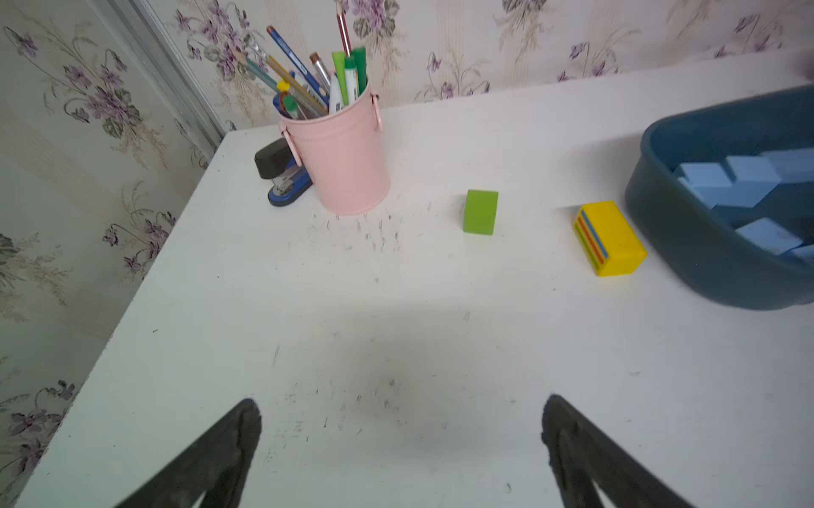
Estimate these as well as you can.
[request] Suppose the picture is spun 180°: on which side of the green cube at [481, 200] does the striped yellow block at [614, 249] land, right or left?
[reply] left
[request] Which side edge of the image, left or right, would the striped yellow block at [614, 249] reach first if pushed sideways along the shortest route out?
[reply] right
